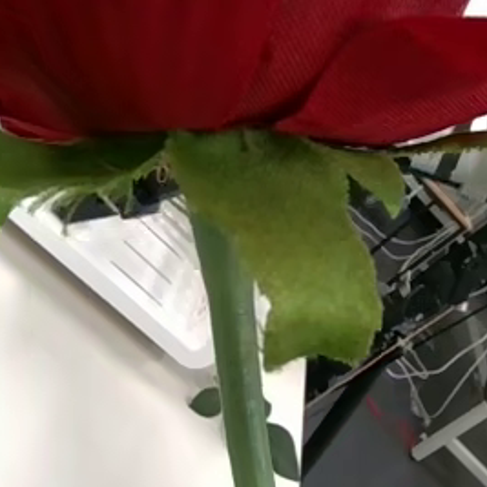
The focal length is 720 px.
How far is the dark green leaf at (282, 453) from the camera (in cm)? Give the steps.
Actual span: about 5.6 cm
Opposite edges: (277, 426), (288, 479)
Span in the image = sqrt((288 - 277)^2 + (479 - 426)^2) = 54 px
Distance = focal length * actual span / span in the image = 720 * 5.6 / 54 = 74.7 cm
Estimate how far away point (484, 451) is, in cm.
336.9
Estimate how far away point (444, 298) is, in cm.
103.1
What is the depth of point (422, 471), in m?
2.897
